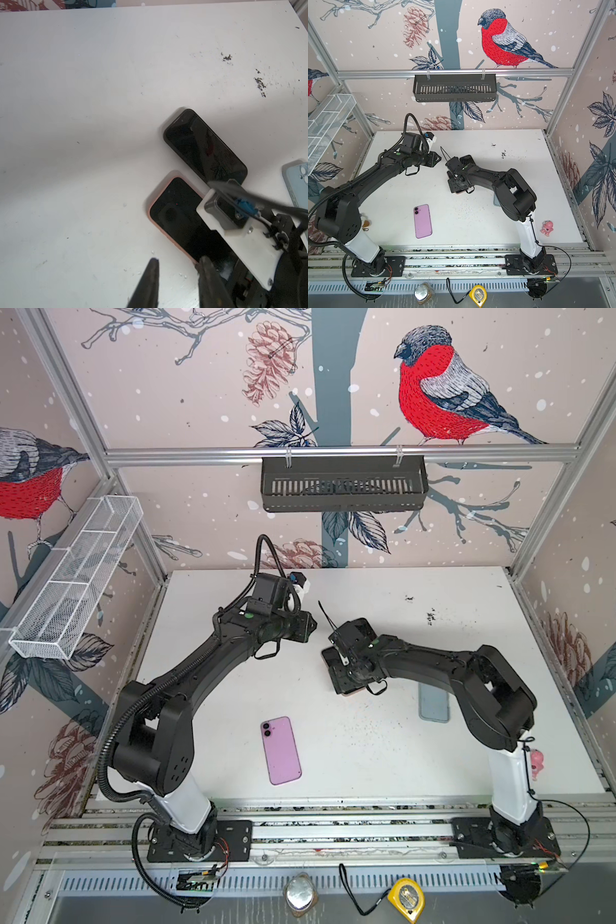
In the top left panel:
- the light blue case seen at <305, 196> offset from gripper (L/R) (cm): right by 24.9
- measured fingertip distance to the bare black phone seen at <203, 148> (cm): 22.4
